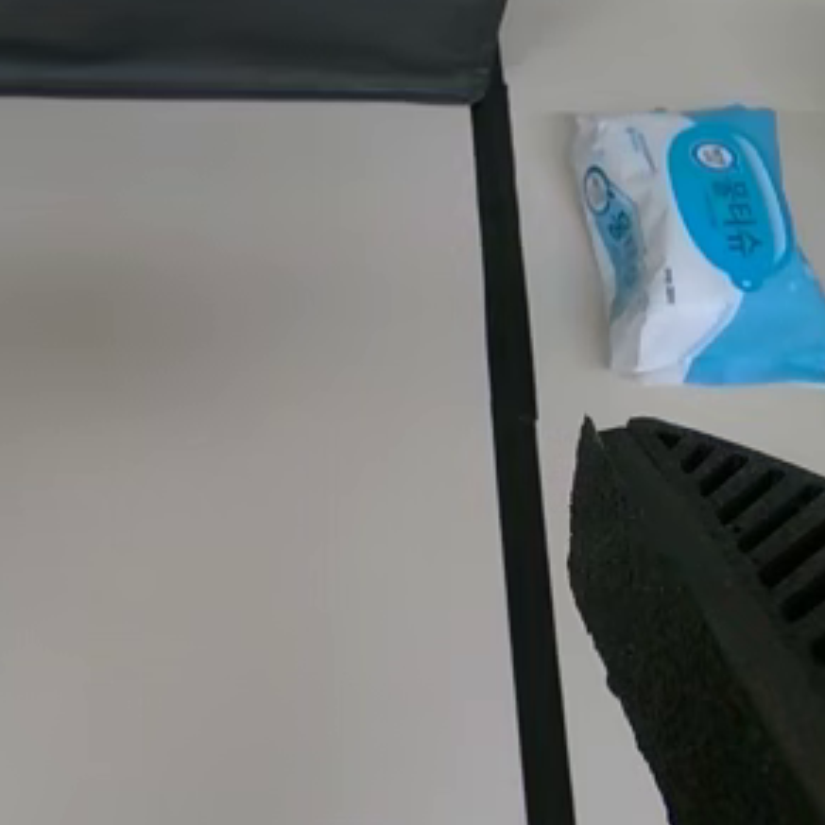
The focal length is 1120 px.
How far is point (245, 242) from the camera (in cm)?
50.7
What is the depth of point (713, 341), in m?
0.444
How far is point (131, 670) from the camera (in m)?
0.425
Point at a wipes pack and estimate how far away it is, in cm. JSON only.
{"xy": [718, 304], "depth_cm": 43.7}
